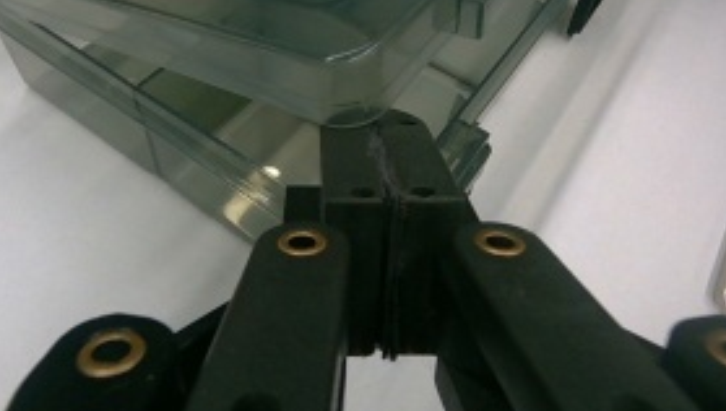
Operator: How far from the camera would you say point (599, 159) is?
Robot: Looks like 18.8 centimetres.
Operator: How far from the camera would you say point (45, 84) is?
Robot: Looks like 16.4 centimetres.
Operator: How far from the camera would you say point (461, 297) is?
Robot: Looks like 7.2 centimetres.
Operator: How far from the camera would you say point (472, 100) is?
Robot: Looks like 13.0 centimetres.
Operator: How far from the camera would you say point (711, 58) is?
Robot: Looks like 22.3 centimetres.
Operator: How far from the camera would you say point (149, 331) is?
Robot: Looks like 6.1 centimetres.
